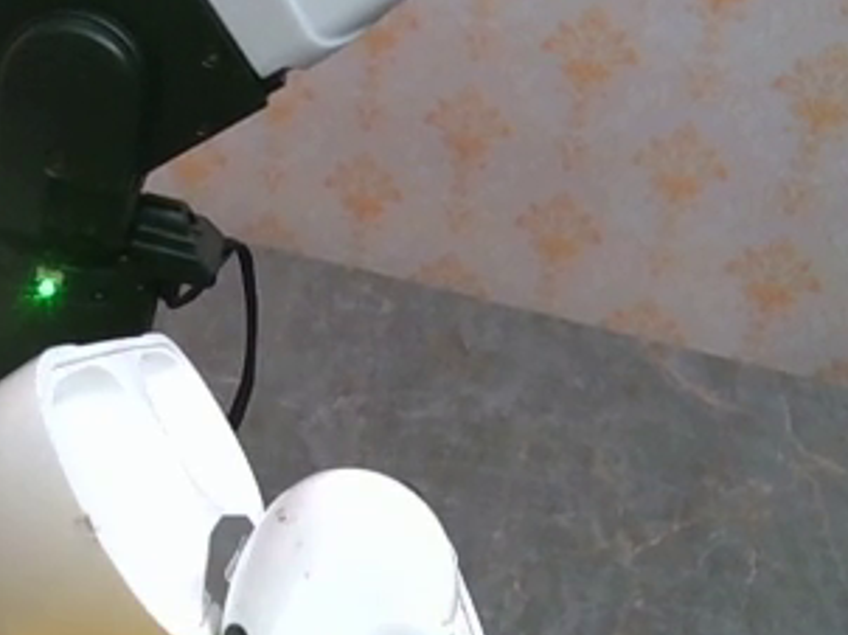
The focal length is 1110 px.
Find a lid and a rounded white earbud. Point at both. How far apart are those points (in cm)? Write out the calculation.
Lid: pixel (85, 481), depth ≈ 6.3 cm
Rounded white earbud: pixel (346, 580), depth ≈ 6.8 cm
Difference across the image ≈ 1.6 cm
Depth difference = 6.8 - 6.3 = 0.5 cm
Distance = √(difference across the image² + depth difference²) = √(1.6² + 0.5²) = 1.7 cm
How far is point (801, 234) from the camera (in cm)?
68.9
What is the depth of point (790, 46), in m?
0.645
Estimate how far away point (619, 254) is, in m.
0.742
